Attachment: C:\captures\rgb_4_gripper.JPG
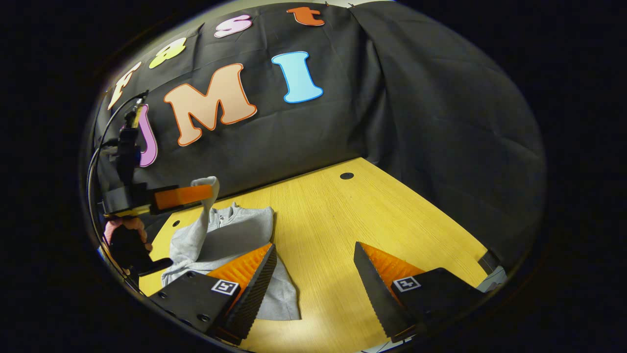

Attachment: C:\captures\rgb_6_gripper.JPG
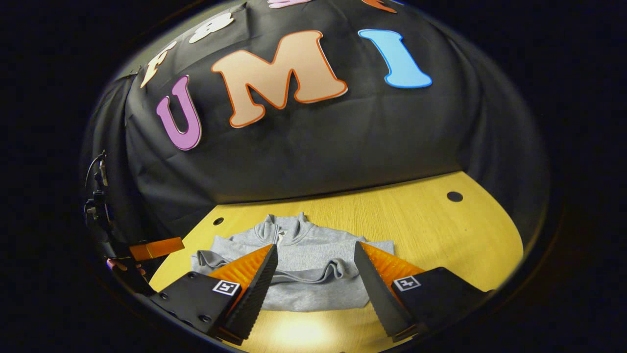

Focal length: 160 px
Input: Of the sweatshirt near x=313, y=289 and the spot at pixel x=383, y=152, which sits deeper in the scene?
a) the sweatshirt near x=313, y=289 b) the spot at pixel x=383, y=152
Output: b
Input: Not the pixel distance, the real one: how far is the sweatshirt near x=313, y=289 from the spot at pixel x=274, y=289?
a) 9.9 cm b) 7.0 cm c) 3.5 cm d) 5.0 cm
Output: b
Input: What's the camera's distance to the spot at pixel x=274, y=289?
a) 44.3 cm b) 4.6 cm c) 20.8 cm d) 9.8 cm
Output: c
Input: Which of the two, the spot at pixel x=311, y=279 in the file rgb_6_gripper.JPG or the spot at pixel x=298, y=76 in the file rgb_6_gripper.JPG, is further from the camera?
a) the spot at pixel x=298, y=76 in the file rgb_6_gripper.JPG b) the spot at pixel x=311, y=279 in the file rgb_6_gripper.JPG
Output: a
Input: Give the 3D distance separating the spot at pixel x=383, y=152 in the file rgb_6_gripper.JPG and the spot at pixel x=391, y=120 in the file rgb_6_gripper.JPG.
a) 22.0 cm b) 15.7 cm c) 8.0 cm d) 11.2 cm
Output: d
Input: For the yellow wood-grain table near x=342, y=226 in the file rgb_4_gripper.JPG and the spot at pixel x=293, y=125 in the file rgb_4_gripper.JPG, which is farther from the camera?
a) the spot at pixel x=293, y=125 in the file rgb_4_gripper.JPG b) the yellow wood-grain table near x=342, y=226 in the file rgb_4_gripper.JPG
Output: a
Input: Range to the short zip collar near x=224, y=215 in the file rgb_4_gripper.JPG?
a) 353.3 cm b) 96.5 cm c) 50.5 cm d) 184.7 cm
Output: c
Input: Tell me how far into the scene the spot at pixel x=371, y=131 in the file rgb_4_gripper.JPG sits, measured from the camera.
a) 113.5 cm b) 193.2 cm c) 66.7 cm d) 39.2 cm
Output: c
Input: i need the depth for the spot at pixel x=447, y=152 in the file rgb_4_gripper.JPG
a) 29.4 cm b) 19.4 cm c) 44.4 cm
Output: c
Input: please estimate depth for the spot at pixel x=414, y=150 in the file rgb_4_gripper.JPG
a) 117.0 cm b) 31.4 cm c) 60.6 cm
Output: c
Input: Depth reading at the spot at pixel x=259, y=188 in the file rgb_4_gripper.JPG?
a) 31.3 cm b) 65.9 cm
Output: b
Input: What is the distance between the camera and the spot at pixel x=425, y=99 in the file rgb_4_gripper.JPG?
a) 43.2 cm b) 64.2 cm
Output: a
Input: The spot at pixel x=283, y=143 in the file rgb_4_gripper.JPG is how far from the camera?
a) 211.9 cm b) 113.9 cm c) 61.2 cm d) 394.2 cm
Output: c
